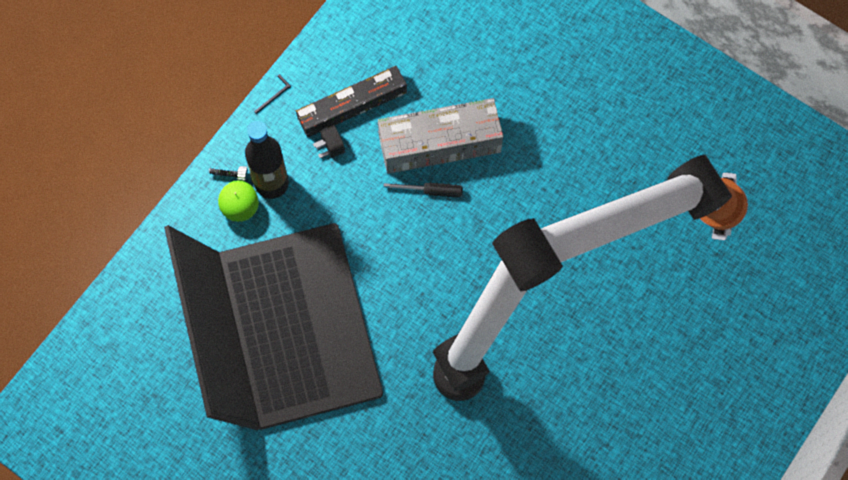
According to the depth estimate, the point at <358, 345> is 7.3 ft from the camera.
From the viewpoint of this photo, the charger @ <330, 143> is 7.6 ft away.
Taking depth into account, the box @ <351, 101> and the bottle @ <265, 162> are 0.8 ft apart.
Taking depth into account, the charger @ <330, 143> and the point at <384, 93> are 0.4 ft apart.
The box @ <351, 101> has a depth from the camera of 7.7 ft.
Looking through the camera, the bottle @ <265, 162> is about 7.2 ft away.
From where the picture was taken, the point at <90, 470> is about 7.1 ft away.
